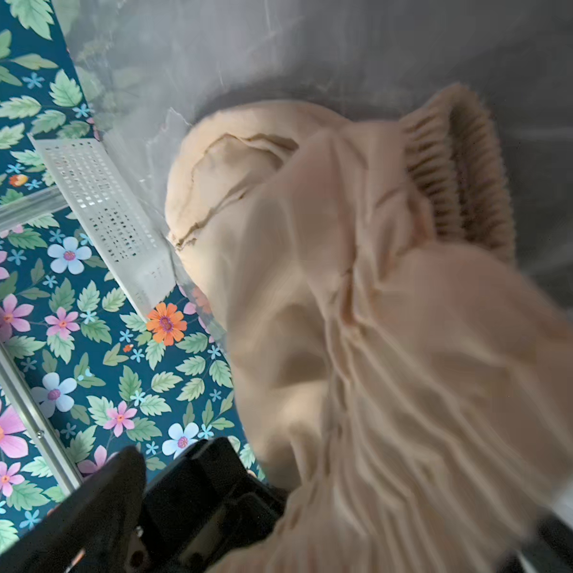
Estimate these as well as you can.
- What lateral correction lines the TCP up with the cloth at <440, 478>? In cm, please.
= right 2.8
